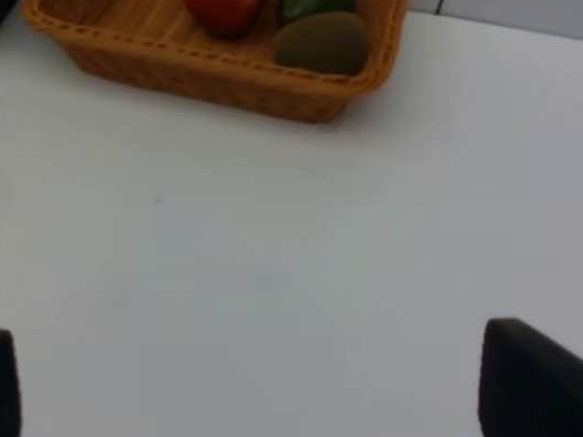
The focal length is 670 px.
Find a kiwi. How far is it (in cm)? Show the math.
Location: (328, 42)
Edges: (276, 37), (369, 45)
Size in the image = sqrt((369 - 276)^2 + (45 - 37)^2) = 93 px
Real size: about 7.4 cm
Depth = focal length * real size / size in the image = 670 * 7.4 / 93 = 53.3 cm
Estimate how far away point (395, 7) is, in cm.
55.9
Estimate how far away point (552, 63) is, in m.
0.624
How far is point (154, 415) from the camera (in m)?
0.396
